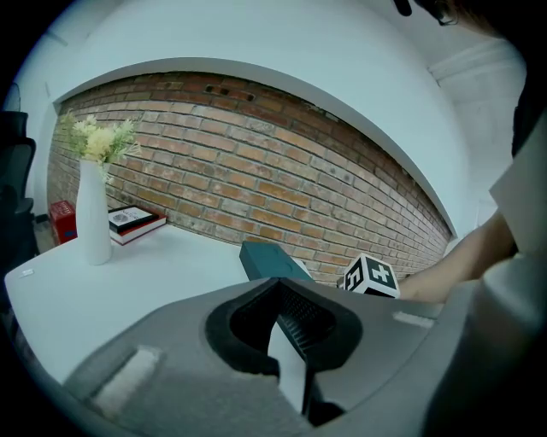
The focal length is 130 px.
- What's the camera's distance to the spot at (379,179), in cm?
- 58.6 cm
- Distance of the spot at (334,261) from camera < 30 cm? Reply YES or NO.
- NO
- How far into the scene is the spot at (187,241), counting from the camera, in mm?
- 436 mm
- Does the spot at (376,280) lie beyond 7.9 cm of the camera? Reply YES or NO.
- YES
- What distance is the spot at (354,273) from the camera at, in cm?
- 18.1 cm
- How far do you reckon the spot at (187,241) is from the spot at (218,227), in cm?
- 13.7 cm
